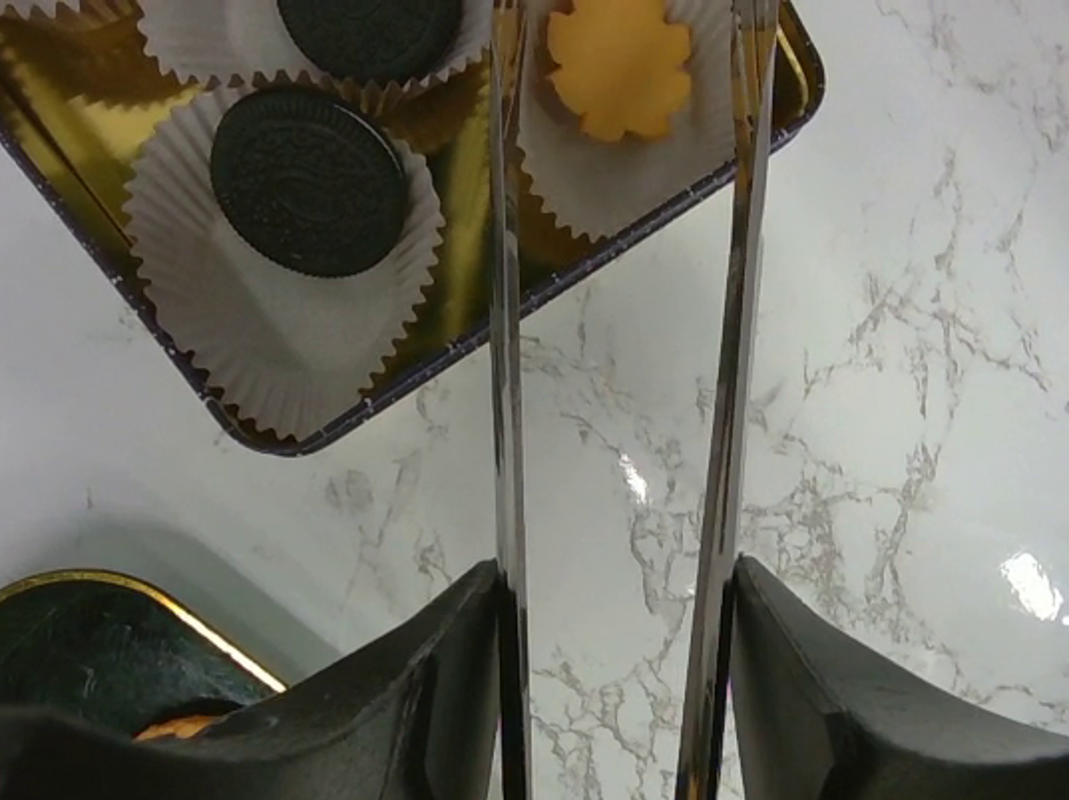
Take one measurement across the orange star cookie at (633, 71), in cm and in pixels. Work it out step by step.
Physical size ≈ 3.9 cm
Edges: (550, 71), (689, 71)
Size in the image = 689 - 550 = 139 px
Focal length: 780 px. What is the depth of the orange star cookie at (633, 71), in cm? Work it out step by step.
Depth = focal length * physical size / size in the image = 780 * 3.9 / 139 = 21.9 cm
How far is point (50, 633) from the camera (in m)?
0.21
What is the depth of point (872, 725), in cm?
7.2
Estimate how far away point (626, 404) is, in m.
0.25
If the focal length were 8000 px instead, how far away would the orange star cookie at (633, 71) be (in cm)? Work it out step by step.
Depth = focal length * physical size / size in the image = 8000 * 3.9 / 139 = 224.5 cm
